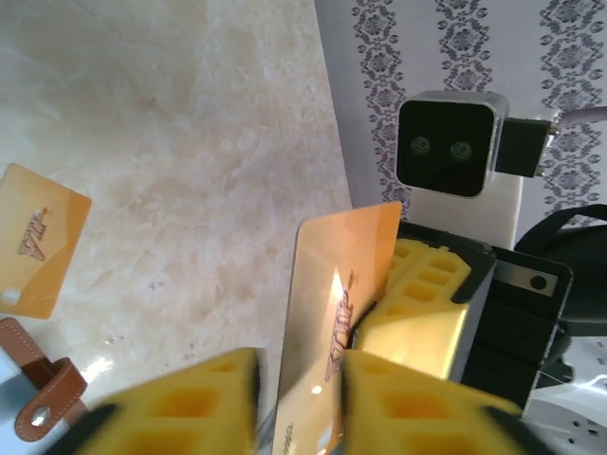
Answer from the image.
* **the loose card at pixel (36, 242) observed depth:** 0.234 m
* **point (98, 132) distance from lens:** 0.272 m
* **point (188, 391) camera distance:** 0.070 m
